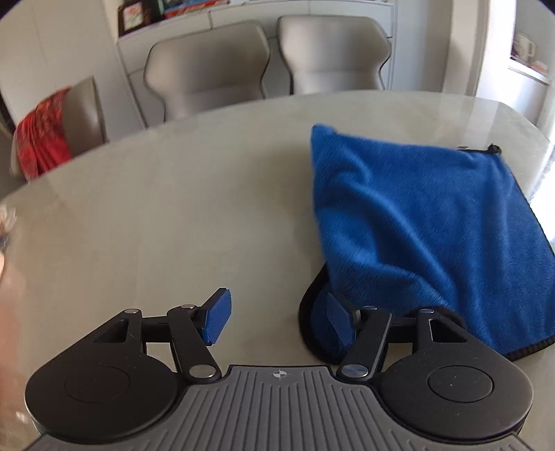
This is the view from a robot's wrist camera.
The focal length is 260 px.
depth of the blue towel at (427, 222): 20.6 centimetres
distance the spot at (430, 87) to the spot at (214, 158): 144.6 centimetres
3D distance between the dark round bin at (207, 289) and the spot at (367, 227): Not in view
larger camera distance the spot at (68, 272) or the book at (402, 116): Not visible
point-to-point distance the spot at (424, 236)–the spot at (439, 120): 31.3 centimetres
